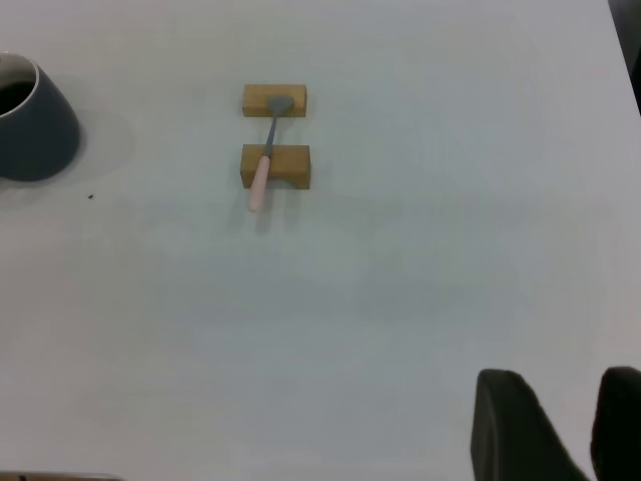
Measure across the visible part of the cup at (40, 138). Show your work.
Physical size ≈ 10.2 cm
Endpoints: (40, 68), (40, 179)
Size in the image = 179 - 68 = 111 px
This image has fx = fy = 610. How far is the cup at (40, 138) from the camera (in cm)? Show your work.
Depth = focal length * physical size / size in the image = 610 * 10.2 / 111 = 56.1 cm
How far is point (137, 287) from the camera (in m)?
0.52
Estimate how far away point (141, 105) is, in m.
0.62
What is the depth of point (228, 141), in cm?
59.3
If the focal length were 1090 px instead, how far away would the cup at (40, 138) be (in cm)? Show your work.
Depth = focal length * physical size / size in the image = 1090 * 10.2 / 111 = 100.2 cm
